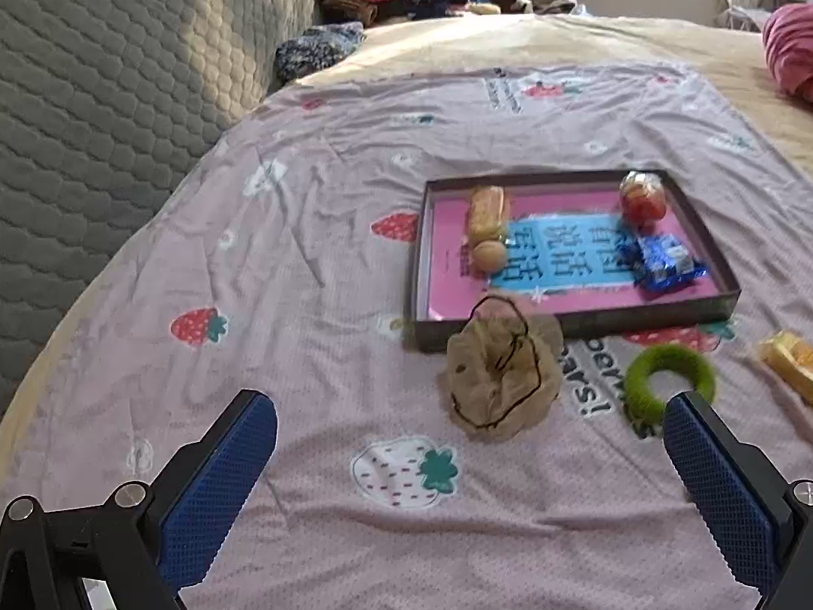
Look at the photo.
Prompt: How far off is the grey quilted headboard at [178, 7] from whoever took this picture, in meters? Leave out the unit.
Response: 0.735

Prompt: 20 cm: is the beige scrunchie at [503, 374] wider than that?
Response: no

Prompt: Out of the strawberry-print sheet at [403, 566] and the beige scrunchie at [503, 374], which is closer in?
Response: strawberry-print sheet

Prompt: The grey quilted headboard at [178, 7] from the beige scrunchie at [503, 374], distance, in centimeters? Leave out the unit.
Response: 98.6

